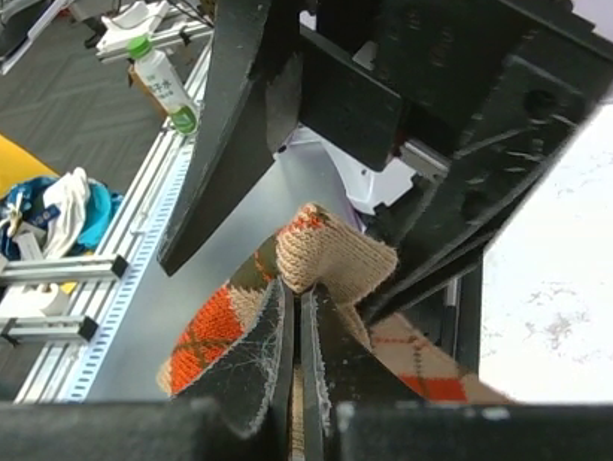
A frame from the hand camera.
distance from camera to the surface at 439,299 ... 26 in
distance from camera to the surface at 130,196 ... 40 in
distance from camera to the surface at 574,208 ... 26 in
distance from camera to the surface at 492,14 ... 5 in
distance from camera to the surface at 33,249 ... 62 in
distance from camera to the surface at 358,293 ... 6 in
